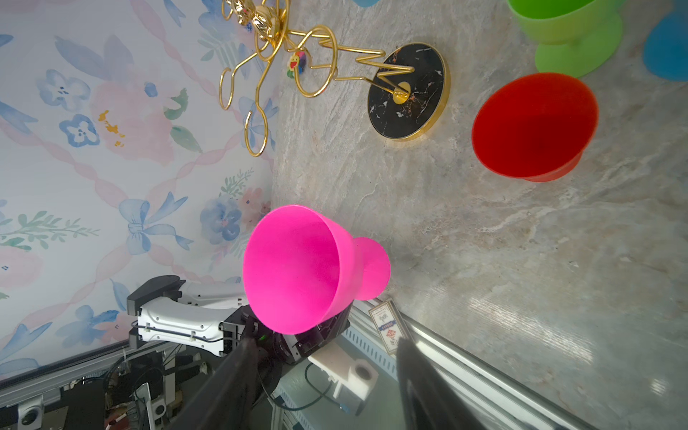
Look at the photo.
To move the view from the pink cup seen at (297,271) over to the red cup seen at (536,121), should the camera pan left or right? -> right
If a sideways scanning beam hits the green cup seen at (577,29) after the pink cup seen at (297,271), is it travelling toward the left or right? -> right
Does the left half of the photo contain less or more of the green cup seen at (577,29) than the right half? -> less
Pulling the red cup seen at (536,121) toward the side edge of the photo it's closest to: left or right? -> right
